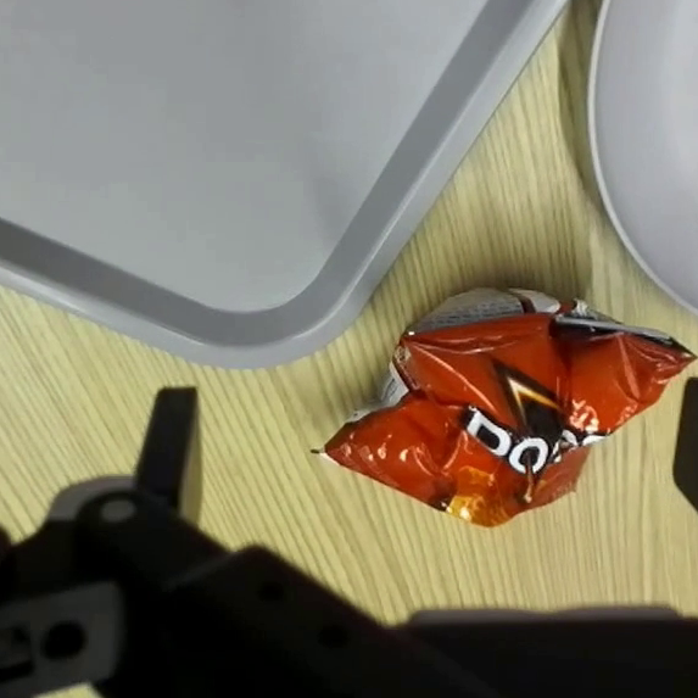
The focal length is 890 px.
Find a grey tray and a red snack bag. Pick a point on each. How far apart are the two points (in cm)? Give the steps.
Grey tray: pixel (132, 91), depth ≈ 33.1 cm
Red snack bag: pixel (521, 374), depth ≈ 31.7 cm
Offset in the image plane ≈ 17.6 cm
Depth offset = 33.1 − 31.7 = 1.4 cm
Total distance = √(offset in the image plane² + depth offset²) = √(17.6² + 1.4²) = 17.7 cm
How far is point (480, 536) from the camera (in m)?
0.463
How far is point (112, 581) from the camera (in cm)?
10.6
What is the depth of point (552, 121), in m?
0.340
